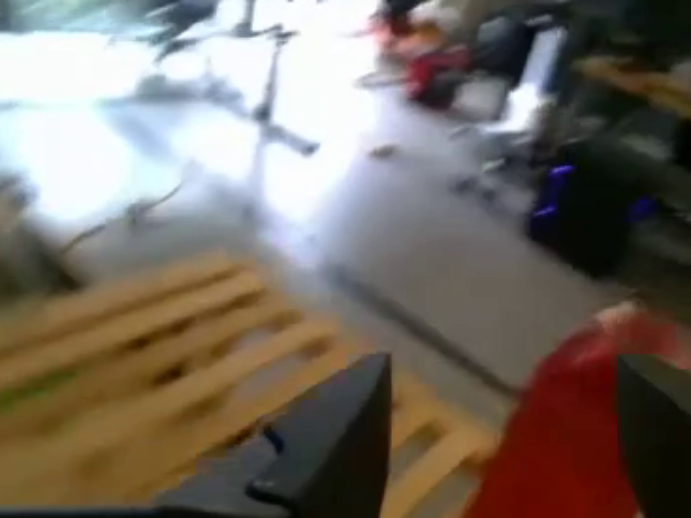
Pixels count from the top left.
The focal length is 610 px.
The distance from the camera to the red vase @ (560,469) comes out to 18 cm.
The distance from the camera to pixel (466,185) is 326 cm.
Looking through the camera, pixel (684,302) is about 270 cm away.
